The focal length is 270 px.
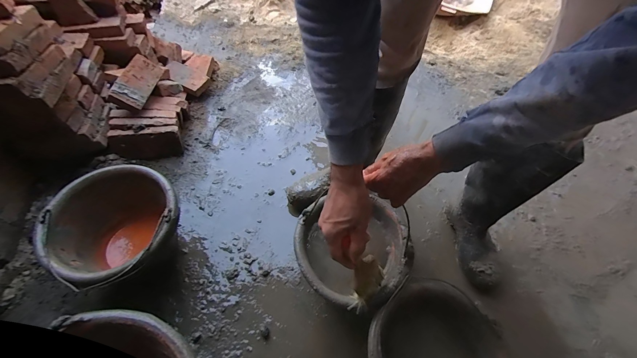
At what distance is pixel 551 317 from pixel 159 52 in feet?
5.15

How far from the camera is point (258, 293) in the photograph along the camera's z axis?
0.67 m

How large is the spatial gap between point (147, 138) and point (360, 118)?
0.76 metres

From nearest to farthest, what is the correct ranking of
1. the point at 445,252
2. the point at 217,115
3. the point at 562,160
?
1. the point at 562,160
2. the point at 445,252
3. the point at 217,115

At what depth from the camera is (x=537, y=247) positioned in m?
0.78

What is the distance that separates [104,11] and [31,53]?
42.3 cm

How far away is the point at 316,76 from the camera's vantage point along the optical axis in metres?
0.35

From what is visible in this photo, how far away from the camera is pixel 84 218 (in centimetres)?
59.6

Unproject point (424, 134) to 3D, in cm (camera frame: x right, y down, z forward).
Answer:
(41.8, -17.7, 107.2)

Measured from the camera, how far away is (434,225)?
81.8cm

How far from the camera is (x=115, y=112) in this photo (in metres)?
0.88

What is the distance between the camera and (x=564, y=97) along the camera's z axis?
0.942 ft

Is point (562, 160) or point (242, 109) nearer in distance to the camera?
point (562, 160)

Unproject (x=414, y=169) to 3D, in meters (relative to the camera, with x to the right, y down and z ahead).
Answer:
(0.157, -0.015, 0.445)

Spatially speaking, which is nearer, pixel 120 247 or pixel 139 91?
pixel 120 247

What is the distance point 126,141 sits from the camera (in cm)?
84.3

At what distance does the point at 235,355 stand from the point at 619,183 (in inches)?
51.93

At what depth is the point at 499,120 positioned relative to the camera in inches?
13.69

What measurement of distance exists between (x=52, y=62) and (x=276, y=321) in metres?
0.86

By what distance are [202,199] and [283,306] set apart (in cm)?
39.8

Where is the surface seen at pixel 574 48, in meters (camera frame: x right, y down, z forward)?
(0.280, -0.143, 0.299)

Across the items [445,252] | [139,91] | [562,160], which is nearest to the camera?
[562,160]
